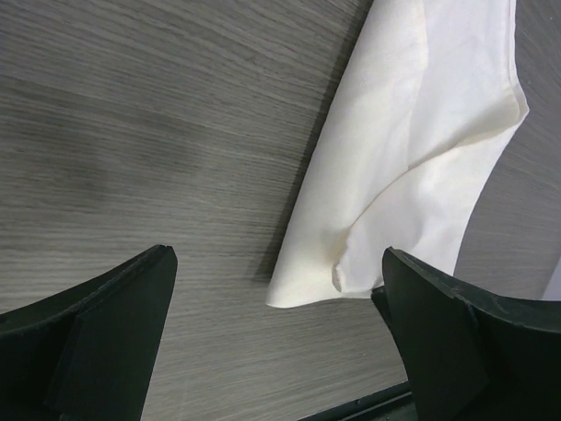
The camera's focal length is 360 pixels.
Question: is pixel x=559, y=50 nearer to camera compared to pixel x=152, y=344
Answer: No.

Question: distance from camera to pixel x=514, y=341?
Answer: Roughly 6.5 centimeters.

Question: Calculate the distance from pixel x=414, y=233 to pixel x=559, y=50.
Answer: Roughly 29.0 centimeters.

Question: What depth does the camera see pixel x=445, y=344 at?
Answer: Roughly 9.3 centimeters.

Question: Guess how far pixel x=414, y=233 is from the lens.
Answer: Roughly 32.1 centimeters.

